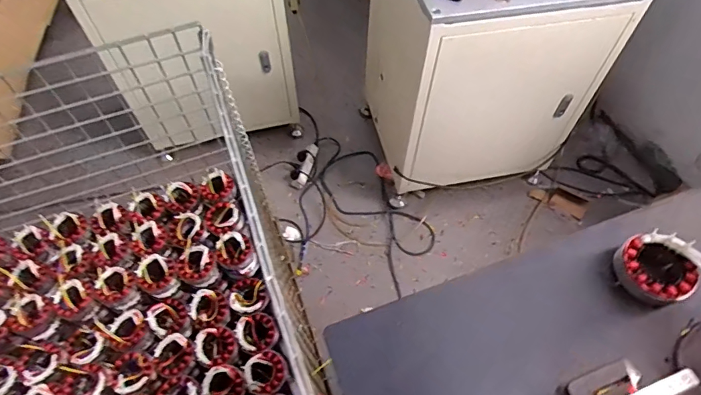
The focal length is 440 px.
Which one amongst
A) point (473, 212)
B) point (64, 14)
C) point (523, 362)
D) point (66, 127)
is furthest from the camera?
point (64, 14)

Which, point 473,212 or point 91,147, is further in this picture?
point 473,212

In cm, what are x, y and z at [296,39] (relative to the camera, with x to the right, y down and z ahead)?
(-17.3, -50.5, 142.2)

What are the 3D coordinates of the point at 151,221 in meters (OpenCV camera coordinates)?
(-0.472, 0.057, 1.047)

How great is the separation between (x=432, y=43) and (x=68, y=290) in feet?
3.27

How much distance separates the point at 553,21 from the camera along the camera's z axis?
102.4 cm

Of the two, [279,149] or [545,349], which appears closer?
[545,349]

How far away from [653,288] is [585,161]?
4.117ft

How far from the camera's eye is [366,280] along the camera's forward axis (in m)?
1.45

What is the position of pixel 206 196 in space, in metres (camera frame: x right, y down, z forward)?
(-0.364, -0.004, 1.118)

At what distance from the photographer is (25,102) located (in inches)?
36.34

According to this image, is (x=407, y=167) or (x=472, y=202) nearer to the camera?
(x=407, y=167)

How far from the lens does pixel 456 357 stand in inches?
20.68

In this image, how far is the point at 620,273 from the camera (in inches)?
22.47

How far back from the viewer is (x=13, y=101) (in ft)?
2.94

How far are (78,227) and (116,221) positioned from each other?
3.33 inches

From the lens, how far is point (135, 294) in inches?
39.21

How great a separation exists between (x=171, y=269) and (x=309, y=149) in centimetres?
78.9

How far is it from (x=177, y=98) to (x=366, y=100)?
907mm

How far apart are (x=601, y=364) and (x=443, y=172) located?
983 millimetres

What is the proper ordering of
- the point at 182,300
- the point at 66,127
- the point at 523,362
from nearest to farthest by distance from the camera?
the point at 523,362, the point at 66,127, the point at 182,300

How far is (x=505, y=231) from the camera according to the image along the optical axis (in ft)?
4.96

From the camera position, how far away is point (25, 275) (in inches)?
39.51
